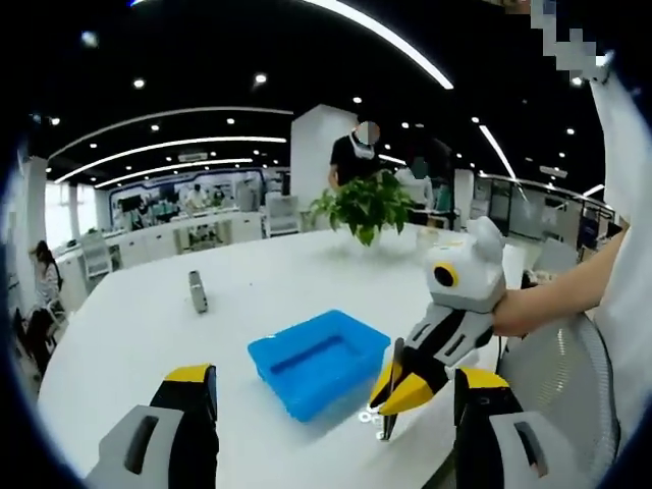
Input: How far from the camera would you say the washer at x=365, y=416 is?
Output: 8 inches
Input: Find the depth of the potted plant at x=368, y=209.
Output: 27 inches
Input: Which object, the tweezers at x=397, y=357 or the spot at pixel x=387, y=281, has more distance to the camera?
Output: the spot at pixel x=387, y=281
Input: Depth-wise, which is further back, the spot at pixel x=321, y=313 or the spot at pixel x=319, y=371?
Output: the spot at pixel x=321, y=313
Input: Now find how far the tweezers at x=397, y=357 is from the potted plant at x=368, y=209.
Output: 22 inches
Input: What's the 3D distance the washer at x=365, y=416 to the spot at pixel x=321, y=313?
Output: 10 inches
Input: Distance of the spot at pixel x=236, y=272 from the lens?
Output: 26 inches
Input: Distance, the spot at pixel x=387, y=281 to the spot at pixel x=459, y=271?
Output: 18 inches
